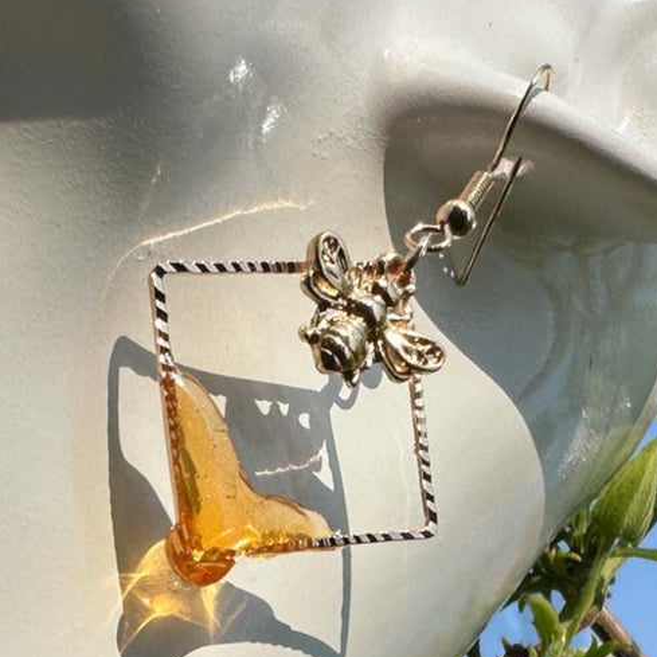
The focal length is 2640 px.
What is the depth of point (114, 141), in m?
0.27
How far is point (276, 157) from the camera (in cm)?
28.1
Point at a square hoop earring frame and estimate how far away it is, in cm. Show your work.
Position in the image: (171, 402)
Edges: (152, 270), (417, 538)
Apparent size = √((417 - 152)² + (538 - 270)²) = 377 px
True size ≈ 4.0 cm
Depth = focal length · true size / apparent size = 2640 · 4.0 / 377 = 28.0 cm
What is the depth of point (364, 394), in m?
0.29
